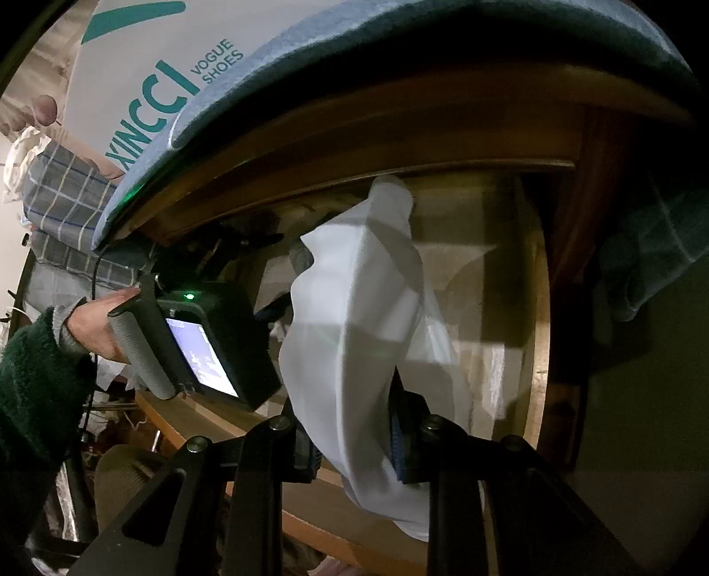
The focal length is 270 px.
distant one of the spot at pixel [293, 151], the spot at pixel [269, 275]:
the spot at pixel [269, 275]
the spot at pixel [545, 242] z-depth:
15.7 centimetres
d(the spot at pixel [149, 137], the spot at pixel [420, 239]):
26.4 centimetres
distance the spot at pixel [515, 130] to the spot at pixel [293, 151]:
10.3 centimetres
the spot at pixel [420, 239]/the spot at pixel [345, 114] closer to camera:
the spot at pixel [345, 114]
Distance (the spot at pixel [545, 242], the spot at pixel [269, 275]):
31.1 centimetres
the spot at pixel [149, 137]-the spot at pixel [515, 130] closer to camera:
the spot at pixel [515, 130]
